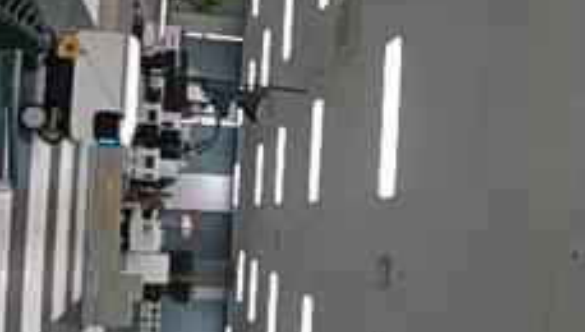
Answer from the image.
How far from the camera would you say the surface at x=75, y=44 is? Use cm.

354.8 cm

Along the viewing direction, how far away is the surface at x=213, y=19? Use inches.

531.6 in

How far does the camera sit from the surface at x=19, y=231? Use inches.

139.8 in

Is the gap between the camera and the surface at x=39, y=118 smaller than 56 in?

nope

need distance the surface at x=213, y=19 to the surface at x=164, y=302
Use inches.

274.7 in

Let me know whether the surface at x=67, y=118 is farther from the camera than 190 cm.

yep

